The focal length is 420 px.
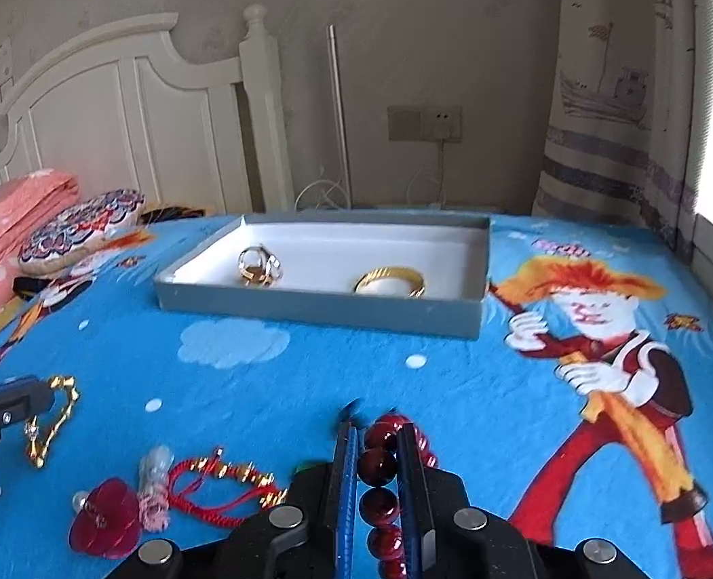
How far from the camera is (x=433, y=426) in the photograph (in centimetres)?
22.1

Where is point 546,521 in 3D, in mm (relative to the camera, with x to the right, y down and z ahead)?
(88, 105, 157)

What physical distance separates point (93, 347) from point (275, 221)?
0.811 ft

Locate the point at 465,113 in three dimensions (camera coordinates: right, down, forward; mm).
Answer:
(247, -416, 895)

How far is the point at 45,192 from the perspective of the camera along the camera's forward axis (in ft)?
3.52

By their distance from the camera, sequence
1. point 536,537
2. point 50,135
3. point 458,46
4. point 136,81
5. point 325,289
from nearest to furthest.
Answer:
point 536,537 < point 325,289 < point 458,46 < point 136,81 < point 50,135

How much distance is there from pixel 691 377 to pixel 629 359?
2.02 inches

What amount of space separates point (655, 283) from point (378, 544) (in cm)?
37.6

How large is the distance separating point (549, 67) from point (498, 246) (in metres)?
0.67

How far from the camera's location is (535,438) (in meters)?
0.20

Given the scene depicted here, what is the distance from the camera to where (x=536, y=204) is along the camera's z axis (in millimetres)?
709

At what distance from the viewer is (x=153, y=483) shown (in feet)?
0.60

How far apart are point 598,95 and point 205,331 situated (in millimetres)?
641

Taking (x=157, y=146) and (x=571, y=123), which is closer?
(x=571, y=123)

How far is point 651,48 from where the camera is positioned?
0.44 metres

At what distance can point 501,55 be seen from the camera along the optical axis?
80.7cm

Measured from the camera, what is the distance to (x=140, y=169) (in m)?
1.14

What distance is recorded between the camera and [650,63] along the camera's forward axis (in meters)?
0.46

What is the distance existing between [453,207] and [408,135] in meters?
0.21

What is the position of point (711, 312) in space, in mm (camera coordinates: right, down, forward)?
(322, 11, 280)

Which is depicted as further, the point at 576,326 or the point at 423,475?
the point at 576,326

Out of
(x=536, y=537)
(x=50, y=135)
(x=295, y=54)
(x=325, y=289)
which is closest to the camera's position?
(x=536, y=537)

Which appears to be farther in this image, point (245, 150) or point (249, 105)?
point (245, 150)
